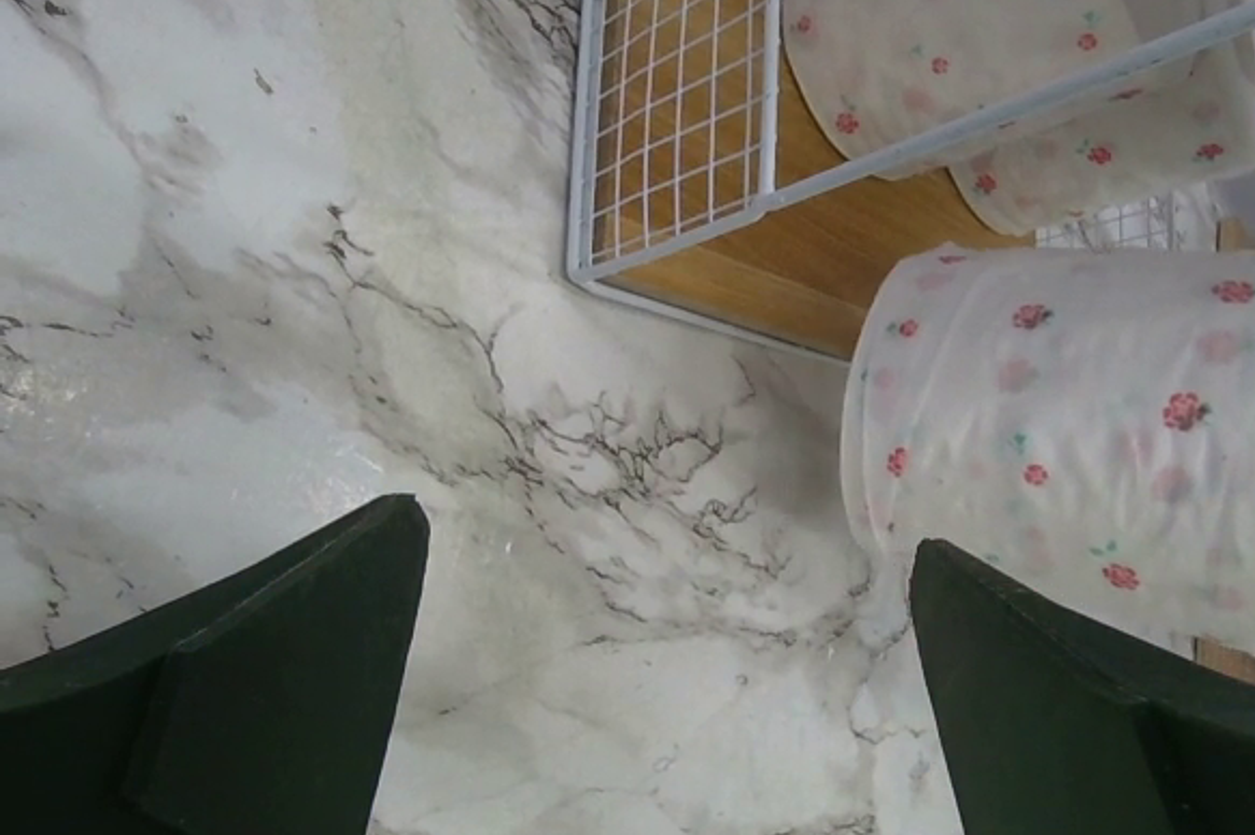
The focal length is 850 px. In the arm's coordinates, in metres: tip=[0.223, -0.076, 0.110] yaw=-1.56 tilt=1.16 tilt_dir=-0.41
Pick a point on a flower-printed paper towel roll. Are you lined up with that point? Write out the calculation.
Flower-printed paper towel roll: pixel (1083, 418)
Spot straight below the gripper: (410, 560)
Error right in the picture: about 0.119 m
Error up in the picture: about 0.035 m
Picture right, in the arm's axes = (cos(yaw), sin(yaw)) = (cos(-1.56), sin(-1.56)) = (0.011, -1.000)
Picture up, in the arm's axes = (-sin(yaw), cos(yaw)) = (1.000, 0.011)
Move = error right * picture right + error up * picture up = 0.119 * (0.011, -1.000) + 0.035 * (1.000, 0.011) = (0.036, -0.119) m
Goal = tip + move = (0.223, -0.076) + (0.036, -0.119) = (0.259, -0.195) m
Distance to move = sqrt(0.036^2 + (-0.119)^2) = 0.124 m
Lined up (within 0.02 m)? 0.124 >= 0.02, so no
